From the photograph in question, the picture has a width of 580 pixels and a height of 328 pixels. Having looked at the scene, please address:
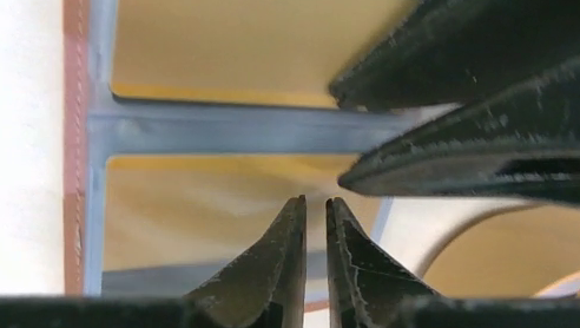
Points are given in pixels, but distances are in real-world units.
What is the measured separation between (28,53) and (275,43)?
5.6cm

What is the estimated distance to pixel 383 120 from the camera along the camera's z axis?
0.155 metres

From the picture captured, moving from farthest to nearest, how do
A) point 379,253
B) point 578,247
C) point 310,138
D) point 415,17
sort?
point 578,247, point 310,138, point 415,17, point 379,253

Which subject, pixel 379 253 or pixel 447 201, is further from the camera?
pixel 447 201

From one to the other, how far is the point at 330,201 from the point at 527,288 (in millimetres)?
83

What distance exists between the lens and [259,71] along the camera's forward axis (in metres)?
0.132

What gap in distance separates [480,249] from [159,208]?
0.120m

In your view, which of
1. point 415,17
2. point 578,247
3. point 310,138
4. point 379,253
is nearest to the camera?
point 379,253

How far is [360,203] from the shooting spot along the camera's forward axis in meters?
0.166

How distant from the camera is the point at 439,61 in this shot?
0.410 ft

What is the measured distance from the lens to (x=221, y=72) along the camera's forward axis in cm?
12.9

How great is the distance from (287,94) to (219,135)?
21 millimetres

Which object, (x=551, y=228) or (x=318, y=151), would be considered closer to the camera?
(x=318, y=151)

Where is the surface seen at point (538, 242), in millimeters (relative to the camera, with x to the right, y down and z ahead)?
(93, 29, 186)

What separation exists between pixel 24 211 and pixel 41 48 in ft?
0.148

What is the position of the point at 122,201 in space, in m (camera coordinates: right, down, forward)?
(-0.045, 0.010, 0.139)

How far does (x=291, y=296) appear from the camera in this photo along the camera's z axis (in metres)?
0.079

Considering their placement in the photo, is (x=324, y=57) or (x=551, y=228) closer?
(x=324, y=57)

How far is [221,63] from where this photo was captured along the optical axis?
0.127m

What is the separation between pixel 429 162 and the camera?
11.1 centimetres

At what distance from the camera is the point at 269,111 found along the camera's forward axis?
14.2cm

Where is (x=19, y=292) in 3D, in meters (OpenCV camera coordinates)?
(-0.076, 0.036, 0.149)

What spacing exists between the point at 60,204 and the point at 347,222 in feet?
0.251
